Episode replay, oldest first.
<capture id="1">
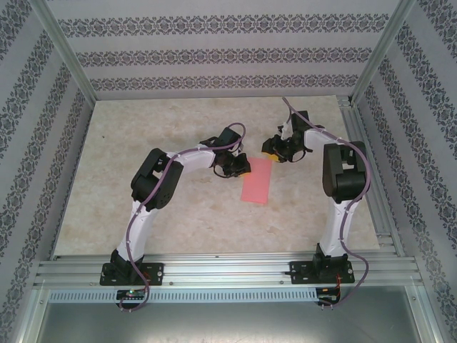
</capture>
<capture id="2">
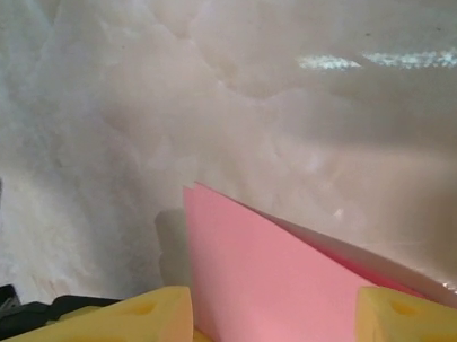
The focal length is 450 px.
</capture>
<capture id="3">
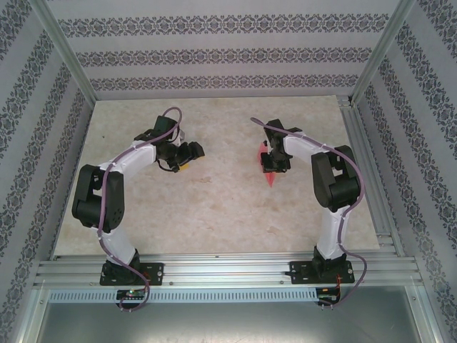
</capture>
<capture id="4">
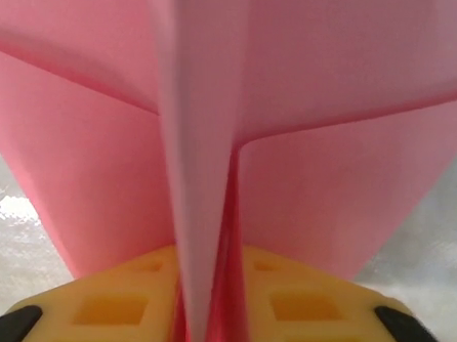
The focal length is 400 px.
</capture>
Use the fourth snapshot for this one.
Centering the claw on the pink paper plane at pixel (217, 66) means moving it 0.1 inches to the right and 1.8 inches up.
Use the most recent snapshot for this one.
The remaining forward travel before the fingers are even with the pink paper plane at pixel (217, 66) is 0.3 inches.
